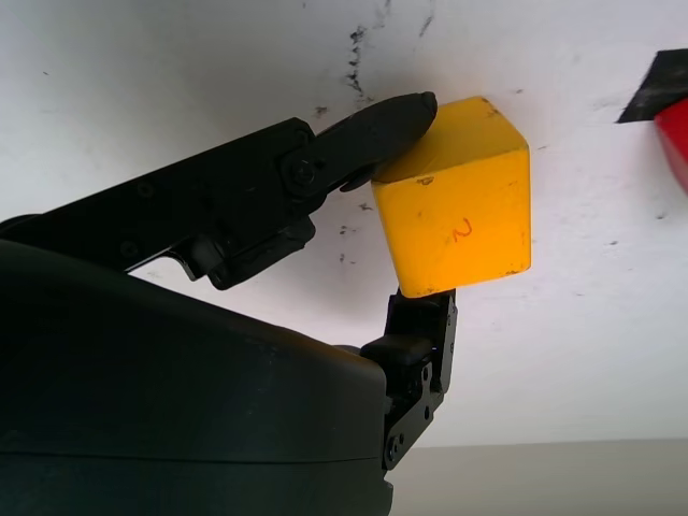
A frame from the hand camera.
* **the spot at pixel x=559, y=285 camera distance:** 270 mm
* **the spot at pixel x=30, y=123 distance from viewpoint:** 160 mm
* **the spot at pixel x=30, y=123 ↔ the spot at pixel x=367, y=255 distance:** 158 mm
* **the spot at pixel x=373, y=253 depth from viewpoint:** 233 mm
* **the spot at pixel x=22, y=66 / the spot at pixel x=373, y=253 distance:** 166 mm
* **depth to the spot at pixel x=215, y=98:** 155 mm
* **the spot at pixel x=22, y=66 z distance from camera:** 143 mm
